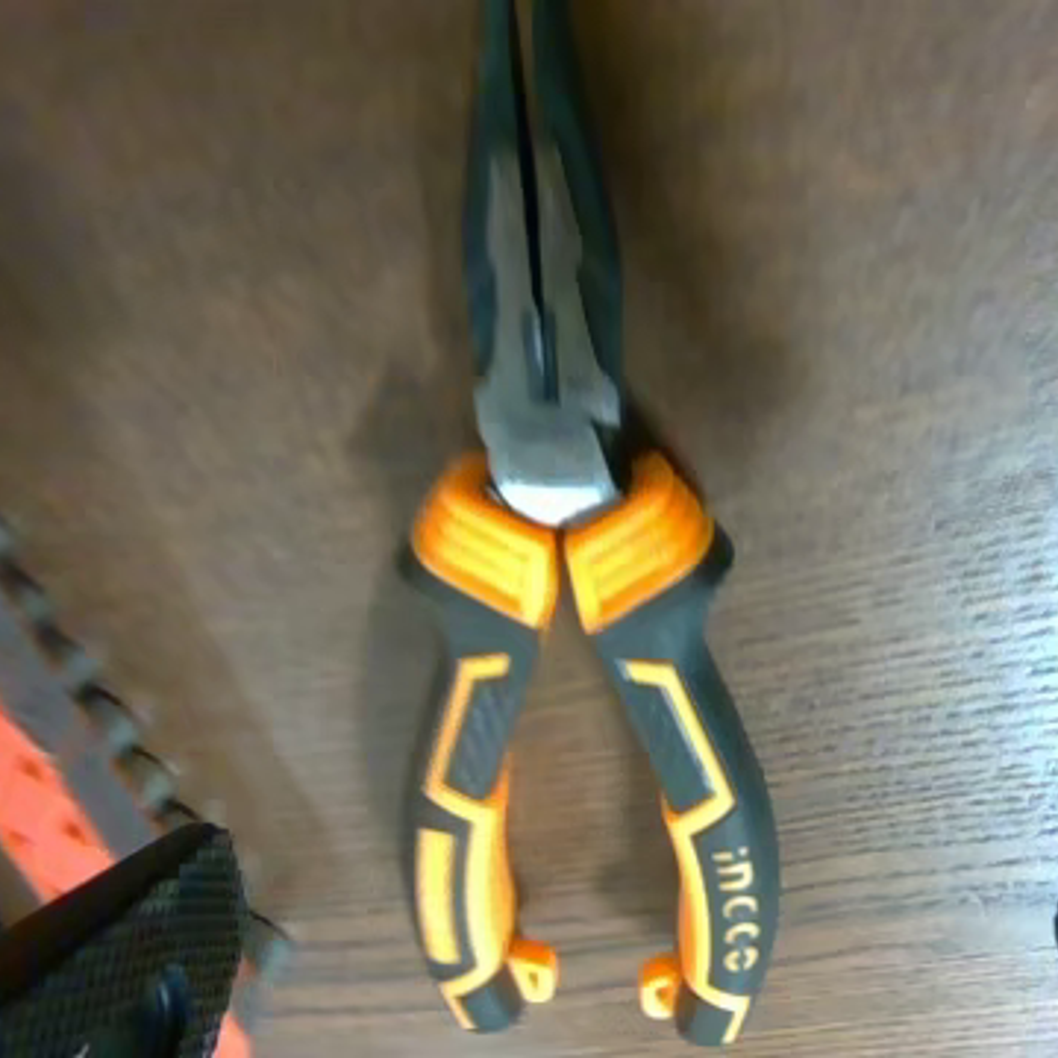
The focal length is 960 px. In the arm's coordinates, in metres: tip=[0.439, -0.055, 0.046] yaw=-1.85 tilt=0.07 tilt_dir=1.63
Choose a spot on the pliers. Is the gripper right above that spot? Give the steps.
Pliers: pixel (548, 501)
Going straight down, the gripper lands at: (658, 680)
Error right in the picture ≈ -0.014 m
Error up in the picture ≈ 0.024 m
Picture right, in the arm's axes = (cos(yaw), sin(yaw)) = (cos(-1.85), sin(-1.85)) = (-0.276, -0.961)
Picture up, in the arm's axes = (-sin(yaw), cos(yaw)) = (0.961, -0.276)
Move = error right × picture right + error up × picture up = -0.014 × (-0.276, -0.961) + 0.024 × (0.961, -0.276) = (0.027, 0.007) m
Target = tip + move = (0.439, -0.055) + (0.027, 0.007) = (0.466, -0.048) m
Distance to move = √(0.027² + 0.007²) = 0.028 m
Lined up (within 0.02 m)? 0.028 ≥ 0.02, so no
